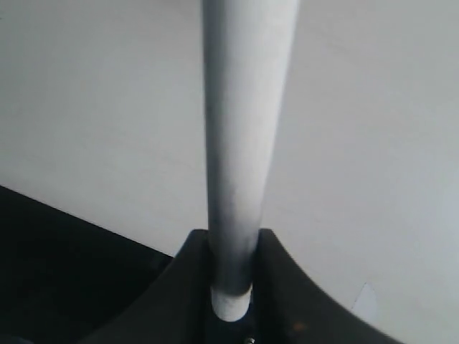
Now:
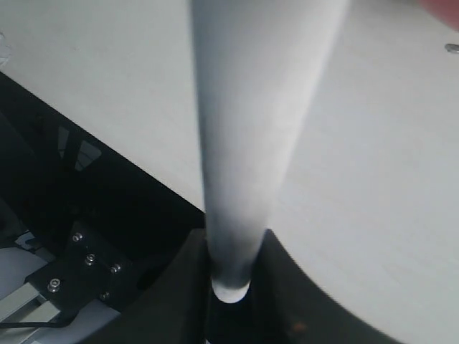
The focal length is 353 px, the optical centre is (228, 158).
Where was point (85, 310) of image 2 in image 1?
out of view
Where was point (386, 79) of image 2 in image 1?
[184, 40]
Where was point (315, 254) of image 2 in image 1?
[159, 217]
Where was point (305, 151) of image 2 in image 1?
[131, 116]
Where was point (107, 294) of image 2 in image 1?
out of view
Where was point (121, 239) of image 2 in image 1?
out of view
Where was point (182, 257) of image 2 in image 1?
on the gripper
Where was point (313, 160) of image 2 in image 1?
[140, 123]
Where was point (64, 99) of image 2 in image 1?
out of view
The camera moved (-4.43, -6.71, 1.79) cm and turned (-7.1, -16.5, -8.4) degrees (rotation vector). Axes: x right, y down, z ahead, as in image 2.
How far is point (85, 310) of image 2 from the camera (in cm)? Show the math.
Same point in image 1: out of view, so can't triangulate
Depth ~ 34.2 cm
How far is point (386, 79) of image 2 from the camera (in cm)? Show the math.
Same point in image 1: (184, 40)
Lens distortion: small
Corrected for the turn = (184, 40) rotated by (7.1, 16.5, 8.4) degrees = (309, -11)
Shift in y = -11 - 79 = -90 px
Pixels from centre = -11 - 158 = -169 px
Depth = (focal length * move down - pixels from centre * move ahead) / shift = (353 * (-6.71) - (-169) * 1.79) / (-90) = (-2368.63 - (-302.51)) / (-90) = -2066.12 / (-90) = 23.0 cm
